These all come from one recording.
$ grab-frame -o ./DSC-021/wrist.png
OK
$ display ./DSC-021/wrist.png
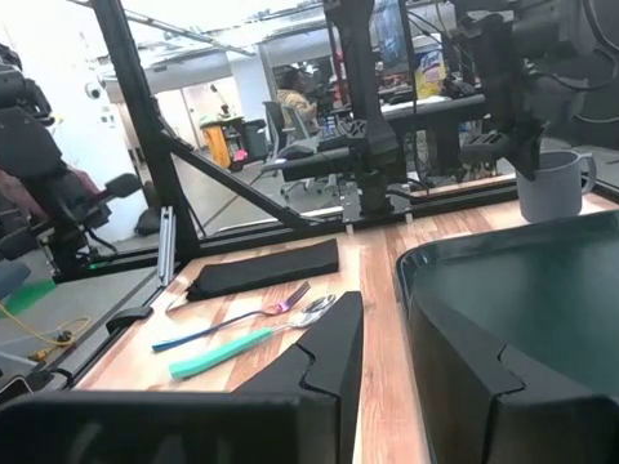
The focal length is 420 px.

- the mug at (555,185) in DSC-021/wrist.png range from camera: 21.6 inches
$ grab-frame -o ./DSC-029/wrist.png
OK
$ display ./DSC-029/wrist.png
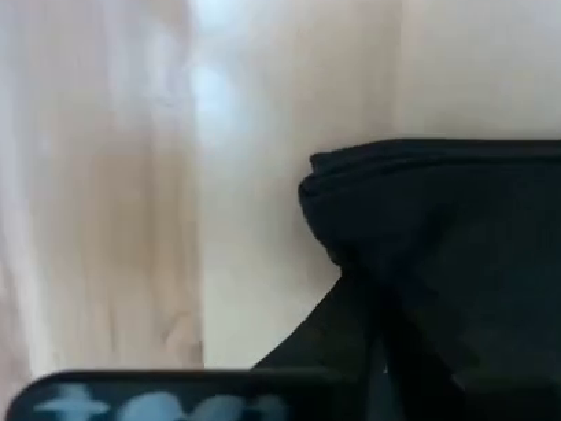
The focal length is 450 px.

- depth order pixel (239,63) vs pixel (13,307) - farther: pixel (13,307)
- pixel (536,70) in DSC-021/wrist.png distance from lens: 18.2 inches
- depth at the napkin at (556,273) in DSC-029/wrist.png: 4.0 inches
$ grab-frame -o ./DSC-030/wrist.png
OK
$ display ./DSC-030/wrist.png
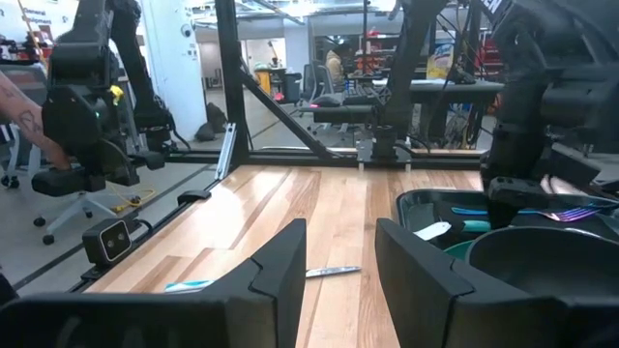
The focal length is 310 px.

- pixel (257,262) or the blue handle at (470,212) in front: pixel (257,262)
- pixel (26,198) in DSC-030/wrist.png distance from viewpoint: 108.7 inches
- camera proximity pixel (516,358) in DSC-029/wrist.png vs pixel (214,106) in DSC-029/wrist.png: pixel (516,358) in DSC-029/wrist.png
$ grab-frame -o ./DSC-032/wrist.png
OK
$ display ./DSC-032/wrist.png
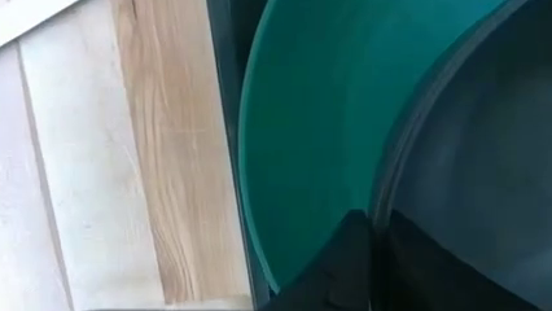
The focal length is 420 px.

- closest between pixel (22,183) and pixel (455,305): pixel (455,305)
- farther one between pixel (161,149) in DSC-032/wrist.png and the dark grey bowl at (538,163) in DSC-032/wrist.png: pixel (161,149) in DSC-032/wrist.png
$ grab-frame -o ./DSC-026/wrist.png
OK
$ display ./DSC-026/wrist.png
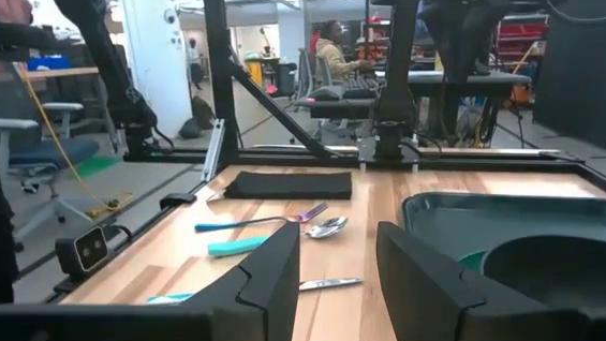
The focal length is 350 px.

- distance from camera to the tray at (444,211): 21.3 inches
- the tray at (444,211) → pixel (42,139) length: 99.3 inches
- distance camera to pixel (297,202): 23.8 inches
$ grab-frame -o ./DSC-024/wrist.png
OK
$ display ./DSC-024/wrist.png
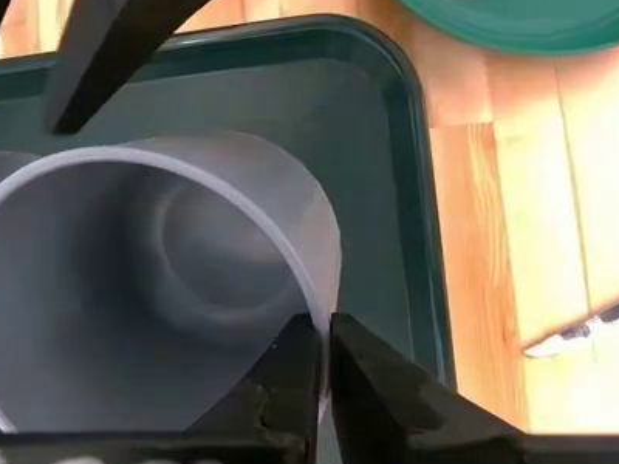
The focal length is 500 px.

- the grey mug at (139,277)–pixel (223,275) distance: 1.1 inches
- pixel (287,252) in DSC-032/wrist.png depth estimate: 6.8 inches
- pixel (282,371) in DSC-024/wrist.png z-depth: 2.9 inches
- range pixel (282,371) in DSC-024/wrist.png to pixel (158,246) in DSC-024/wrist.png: 4.4 inches
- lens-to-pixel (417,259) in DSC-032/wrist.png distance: 2.9 inches
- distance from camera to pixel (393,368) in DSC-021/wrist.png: 14.7 inches
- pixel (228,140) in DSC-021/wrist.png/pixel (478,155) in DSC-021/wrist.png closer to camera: pixel (478,155) in DSC-021/wrist.png
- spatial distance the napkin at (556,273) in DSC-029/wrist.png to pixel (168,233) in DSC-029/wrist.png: 3.8 inches
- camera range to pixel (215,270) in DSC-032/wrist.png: 8.1 inches
